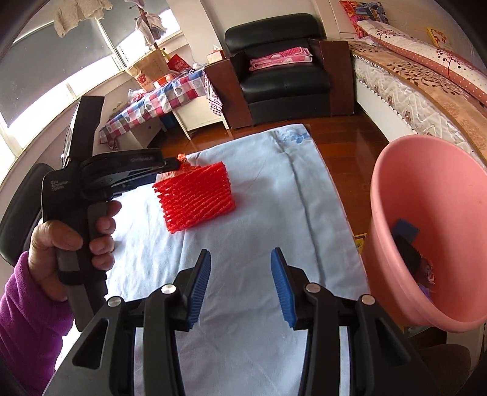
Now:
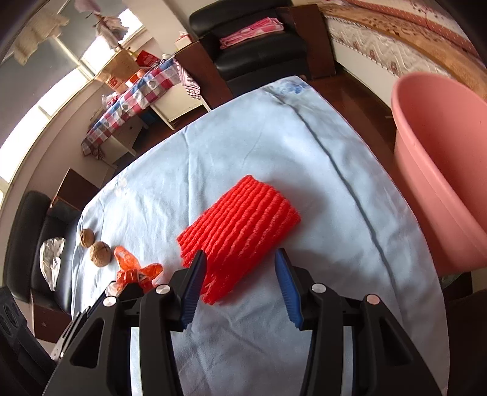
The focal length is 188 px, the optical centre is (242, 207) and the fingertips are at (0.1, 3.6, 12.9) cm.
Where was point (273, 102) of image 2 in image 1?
[274, 148]
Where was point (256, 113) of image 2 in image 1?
[258, 156]
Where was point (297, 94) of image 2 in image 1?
[297, 143]
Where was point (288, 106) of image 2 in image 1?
[285, 154]
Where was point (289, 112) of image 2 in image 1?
[285, 161]
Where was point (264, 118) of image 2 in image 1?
[264, 162]
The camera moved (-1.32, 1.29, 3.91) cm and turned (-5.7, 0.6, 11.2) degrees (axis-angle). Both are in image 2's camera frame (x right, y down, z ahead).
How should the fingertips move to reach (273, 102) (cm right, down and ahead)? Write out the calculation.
Same point in image 1: (274, 148)
Lens distortion: too large to triangulate
Estimated depth ≈ 18.7 cm
Right of the camera ≈ 3.5 cm
Down from the camera ≈ -11.9 cm
From the fingertips = (right, down, depth) − fingertips = (3.5, -11.9, 18.7) − (0.1, 3.6, 12.9) = (3.4, -15.5, 5.8) cm
Between the fingers? no
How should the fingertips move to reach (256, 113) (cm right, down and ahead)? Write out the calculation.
Same point in image 1: (258, 156)
Lens distortion: too large to triangulate
Estimated depth ≈ 19.4 cm
Right of the camera ≈ 1.7 cm
Down from the camera ≈ -10.6 cm
From the fingertips = (right, down, depth) − fingertips = (1.7, -10.6, 19.4) − (0.1, 3.6, 12.9) = (1.6, -14.2, 6.5) cm
Between the fingers? no
